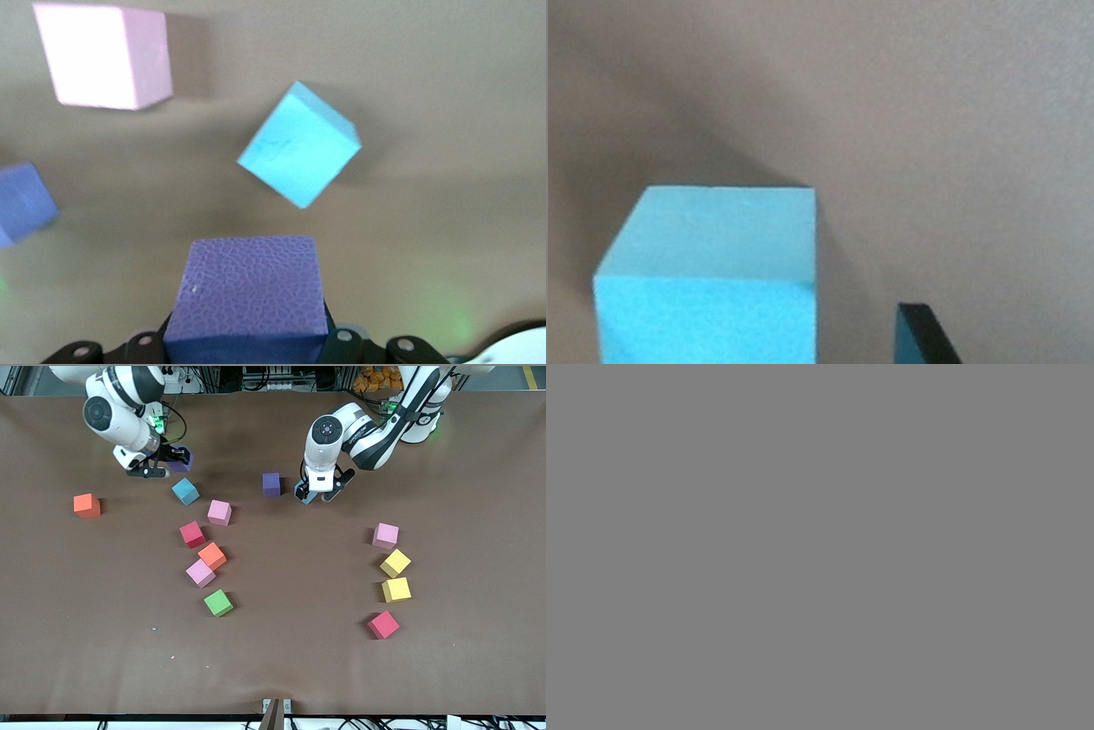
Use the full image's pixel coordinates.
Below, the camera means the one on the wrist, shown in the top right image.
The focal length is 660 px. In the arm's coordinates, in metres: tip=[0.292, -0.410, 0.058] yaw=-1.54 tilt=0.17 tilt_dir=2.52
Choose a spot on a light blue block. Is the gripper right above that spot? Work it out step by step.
Light blue block: at (712, 322)
Going straight down, the gripper lands at: (708, 324)
Offset right in the image ≈ 0.001 m
Offset up in the image ≈ 0.000 m
Image right, in the arm's axes = (cos(yaw), sin(yaw)) = (cos(-1.54), sin(-1.54)) = (0.031, -1.000)
Image up, in the arm's axes = (-sin(yaw), cos(yaw)) = (1.000, 0.031)
Move = offset right × image right + offset up × image up = 0.001 × (0.031, -1.000) + 0.000 × (1.000, 0.031) = (0.000, -0.001) m
New position = tip + move = (0.292, -0.410) + (0.000, -0.001) = (0.292, -0.411) m
Length of the move = √(0.000² + (-0.001)²) = 0.001 m
Lined up (within 0.02 m)? 0.001 < 0.02, so yes
